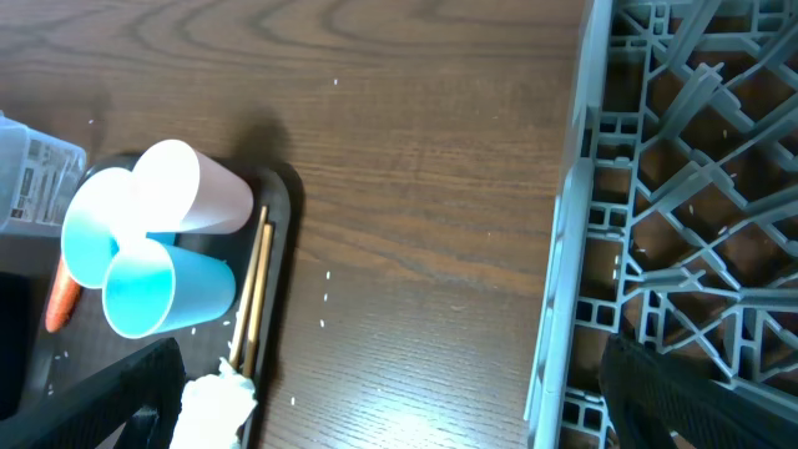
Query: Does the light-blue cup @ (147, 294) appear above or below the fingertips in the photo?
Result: In the photo, the light-blue cup @ (147, 294) is above the fingertips.
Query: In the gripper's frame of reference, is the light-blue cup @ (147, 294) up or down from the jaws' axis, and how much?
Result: The gripper should go 132 millimetres down.
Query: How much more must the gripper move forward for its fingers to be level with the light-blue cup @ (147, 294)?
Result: Around 219 millimetres forward.
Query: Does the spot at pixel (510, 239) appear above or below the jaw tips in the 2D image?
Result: In the 2D image, the spot at pixel (510, 239) is above the jaw tips.
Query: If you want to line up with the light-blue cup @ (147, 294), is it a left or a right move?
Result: Looks like left.
